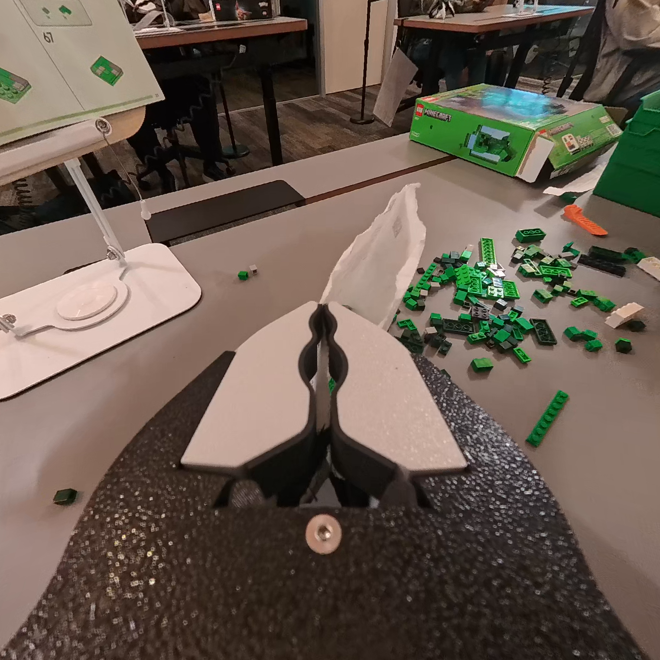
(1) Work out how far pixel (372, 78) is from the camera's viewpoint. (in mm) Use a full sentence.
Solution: In this image, the depth of pixel (372, 78) is roughly 3899 mm.
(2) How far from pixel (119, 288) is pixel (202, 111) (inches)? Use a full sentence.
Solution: Measured point to point, pixel (202, 111) and pixel (119, 288) are 56.1 in apart.
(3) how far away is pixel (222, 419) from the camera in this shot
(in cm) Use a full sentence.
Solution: Measured from the camera, pixel (222, 419) is 7.3 cm away.
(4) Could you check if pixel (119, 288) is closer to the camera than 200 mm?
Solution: No
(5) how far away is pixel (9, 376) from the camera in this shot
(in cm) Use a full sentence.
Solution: Pixel (9, 376) appears at a camera distance of 28.3 cm.
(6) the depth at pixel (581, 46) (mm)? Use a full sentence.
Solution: Measured from the camera, pixel (581, 46) is 1546 mm away.
